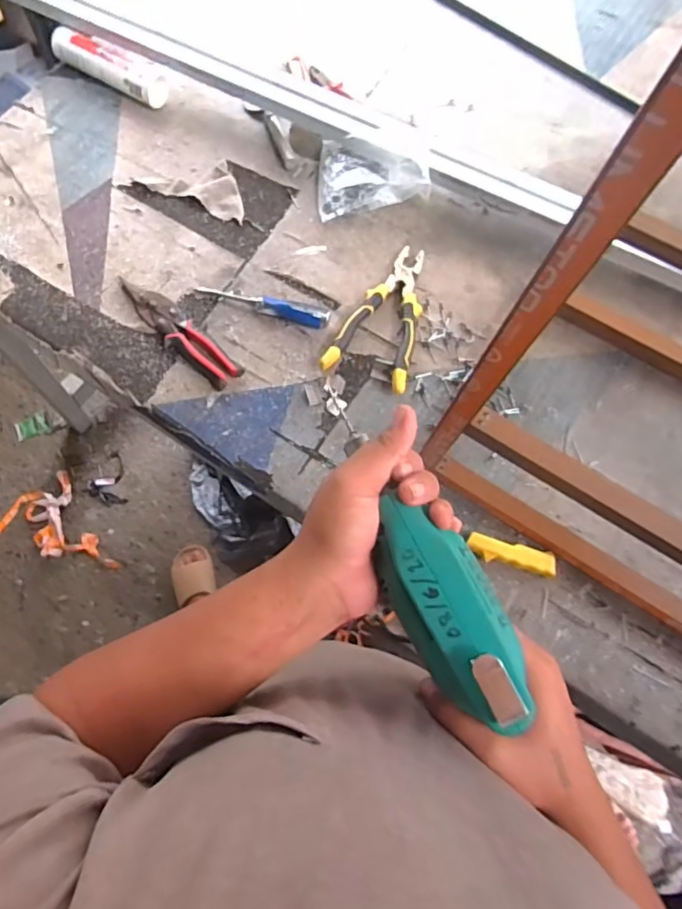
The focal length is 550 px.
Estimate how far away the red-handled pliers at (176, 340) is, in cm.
76.5
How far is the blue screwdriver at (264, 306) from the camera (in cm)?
77.4
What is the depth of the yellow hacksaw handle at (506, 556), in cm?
64.6
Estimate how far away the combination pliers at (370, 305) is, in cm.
76.8
